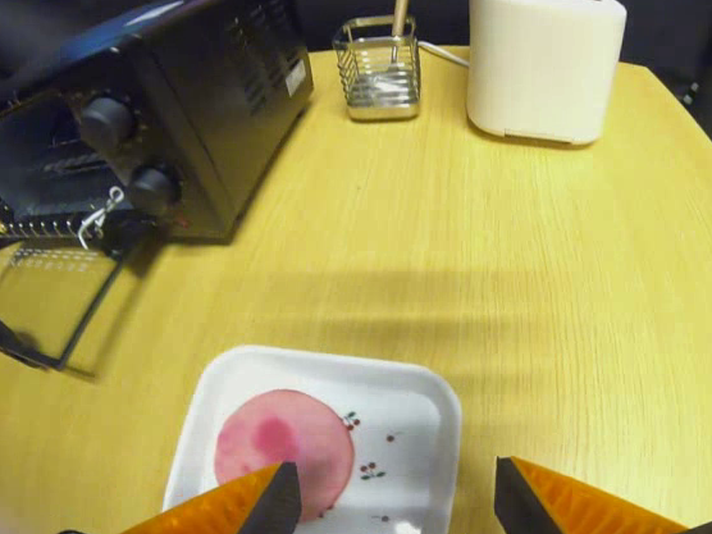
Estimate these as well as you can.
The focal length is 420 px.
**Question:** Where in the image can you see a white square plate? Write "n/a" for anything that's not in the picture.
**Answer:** (388, 436)

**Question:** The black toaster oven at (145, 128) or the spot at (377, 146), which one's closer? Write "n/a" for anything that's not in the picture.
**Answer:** the black toaster oven at (145, 128)

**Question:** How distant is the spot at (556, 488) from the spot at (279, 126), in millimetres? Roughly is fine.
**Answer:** 388 millimeters

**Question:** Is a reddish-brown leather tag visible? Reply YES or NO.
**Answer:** NO

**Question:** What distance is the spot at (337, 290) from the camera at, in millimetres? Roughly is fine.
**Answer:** 280 millimeters

